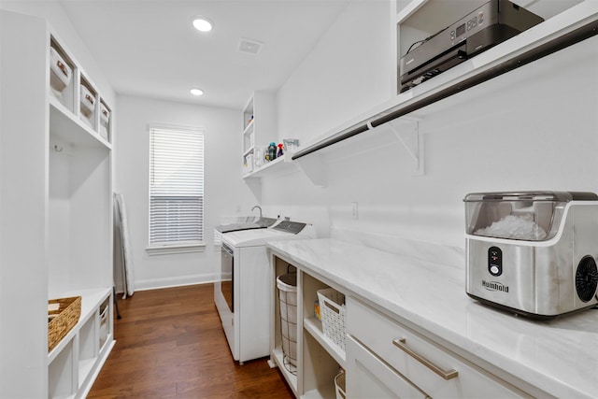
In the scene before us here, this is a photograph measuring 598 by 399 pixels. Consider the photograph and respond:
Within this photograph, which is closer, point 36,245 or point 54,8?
point 36,245

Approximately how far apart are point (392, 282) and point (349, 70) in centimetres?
164

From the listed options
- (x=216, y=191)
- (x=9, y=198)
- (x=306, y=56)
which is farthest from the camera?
(x=216, y=191)

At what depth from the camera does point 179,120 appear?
4.00 m

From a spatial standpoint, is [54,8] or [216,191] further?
[216,191]

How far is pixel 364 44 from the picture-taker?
6.16 feet

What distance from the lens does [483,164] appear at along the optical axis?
1117mm

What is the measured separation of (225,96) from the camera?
3787mm

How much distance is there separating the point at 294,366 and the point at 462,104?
5.68 ft

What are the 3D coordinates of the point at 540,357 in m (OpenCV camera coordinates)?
(0.44, 0.29, 0.51)

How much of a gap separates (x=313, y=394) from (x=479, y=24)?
1.78 meters

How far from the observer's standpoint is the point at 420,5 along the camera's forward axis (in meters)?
1.04

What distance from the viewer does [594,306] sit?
70 centimetres

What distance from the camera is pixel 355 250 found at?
64.7 inches

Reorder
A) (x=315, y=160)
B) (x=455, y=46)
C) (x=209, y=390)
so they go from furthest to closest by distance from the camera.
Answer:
1. (x=315, y=160)
2. (x=209, y=390)
3. (x=455, y=46)

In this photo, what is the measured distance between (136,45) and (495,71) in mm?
2923

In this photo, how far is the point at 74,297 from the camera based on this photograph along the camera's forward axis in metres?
1.78

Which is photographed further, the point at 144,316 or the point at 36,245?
the point at 144,316

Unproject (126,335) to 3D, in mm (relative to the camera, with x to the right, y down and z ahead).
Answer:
(-1539, 1218, 2471)

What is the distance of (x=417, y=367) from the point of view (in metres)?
0.73

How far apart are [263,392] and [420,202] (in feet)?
4.88

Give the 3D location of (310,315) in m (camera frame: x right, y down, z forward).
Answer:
(0.07, 0.65, 1.55)

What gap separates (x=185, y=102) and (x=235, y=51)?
166 cm
